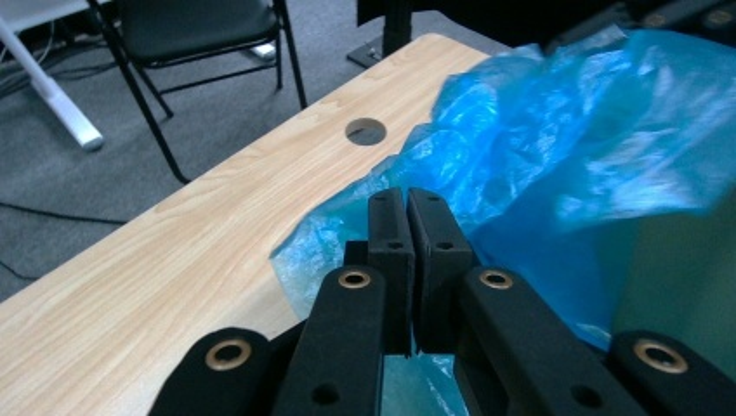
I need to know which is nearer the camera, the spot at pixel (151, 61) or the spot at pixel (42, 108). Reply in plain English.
The nearer to the camera, of the spot at pixel (151, 61) and the spot at pixel (42, 108), is the spot at pixel (151, 61).
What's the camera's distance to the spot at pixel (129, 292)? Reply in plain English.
In camera coordinates, the spot at pixel (129, 292) has a depth of 32.9 centimeters.
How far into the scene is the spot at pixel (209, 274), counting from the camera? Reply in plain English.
The image puts the spot at pixel (209, 274) at a depth of 33.9 centimeters.
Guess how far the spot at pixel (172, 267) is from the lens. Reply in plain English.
Seen from the camera, the spot at pixel (172, 267) lies at a depth of 34.3 centimeters.
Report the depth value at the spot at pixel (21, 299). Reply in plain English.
The camera is separated from the spot at pixel (21, 299) by 32.4 centimeters.
